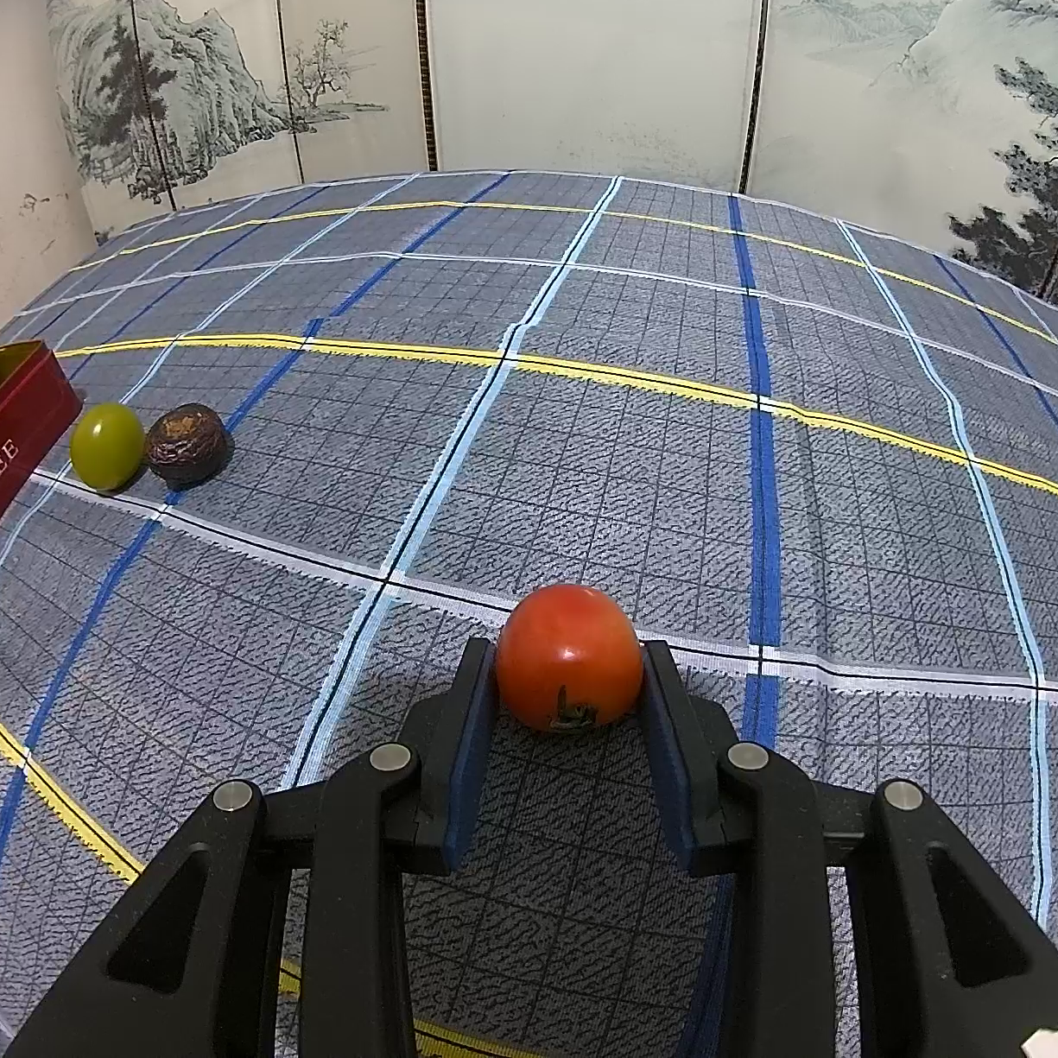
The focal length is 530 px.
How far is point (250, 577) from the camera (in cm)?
14.3
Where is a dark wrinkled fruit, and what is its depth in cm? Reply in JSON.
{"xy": [186, 444], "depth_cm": 15.7}
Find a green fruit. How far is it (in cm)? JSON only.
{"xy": [106, 444], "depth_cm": 15.0}
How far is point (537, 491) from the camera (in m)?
0.17
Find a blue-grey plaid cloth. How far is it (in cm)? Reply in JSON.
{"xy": [652, 469], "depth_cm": 17.2}
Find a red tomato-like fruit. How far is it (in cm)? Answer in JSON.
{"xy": [569, 657], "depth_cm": 10.0}
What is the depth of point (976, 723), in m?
0.11
